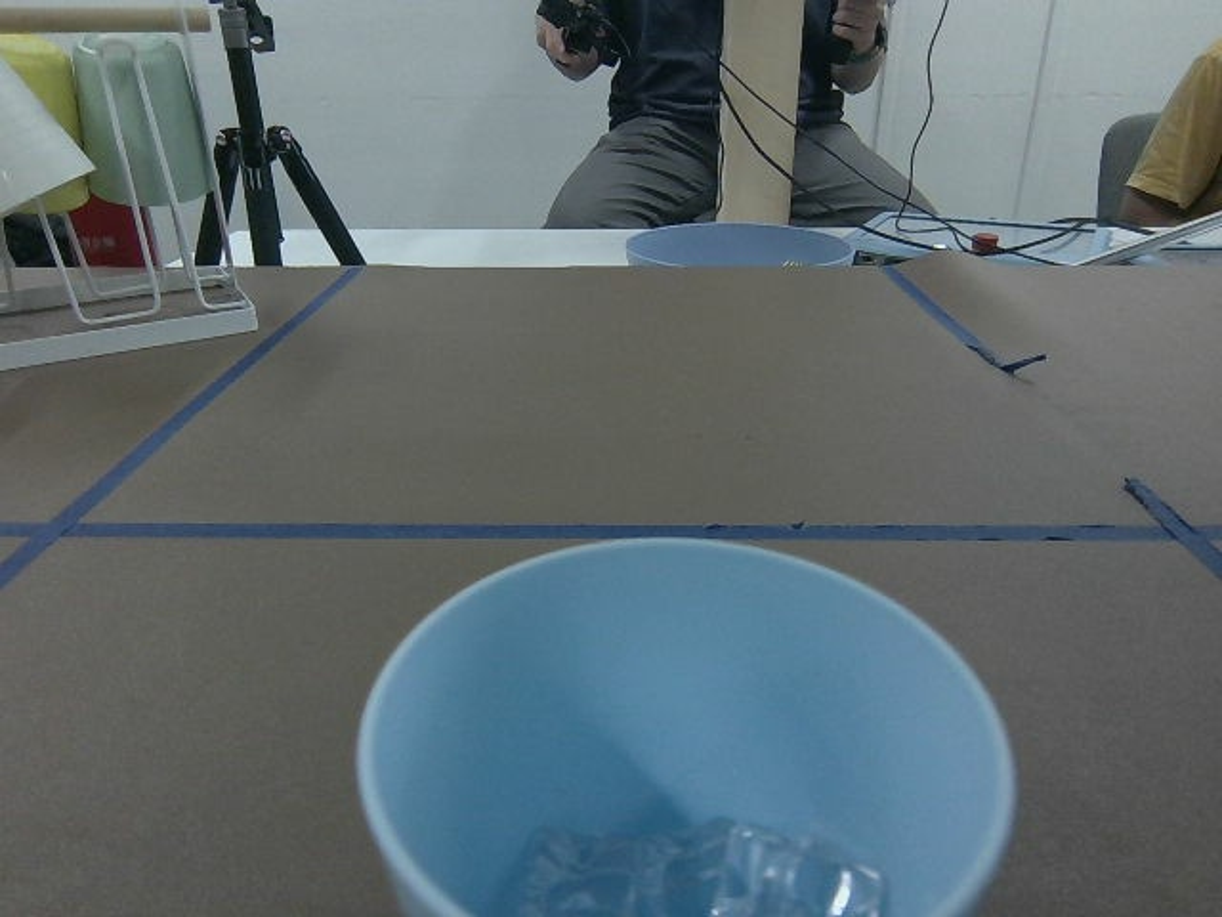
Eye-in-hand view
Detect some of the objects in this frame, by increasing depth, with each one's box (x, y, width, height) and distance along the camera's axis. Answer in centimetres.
- yellow cup: [0, 34, 90, 180]; 47.5 cm
- light green cup: [73, 34, 137, 172]; 49.8 cm
- white wire dish rack: [0, 6, 258, 365]; 50.5 cm
- black tripod: [195, 0, 170, 266]; 78.4 cm
- light blue bowl: [626, 222, 227, 45]; 84.5 cm
- gray chair: [1096, 113, 63, 109]; 172.8 cm

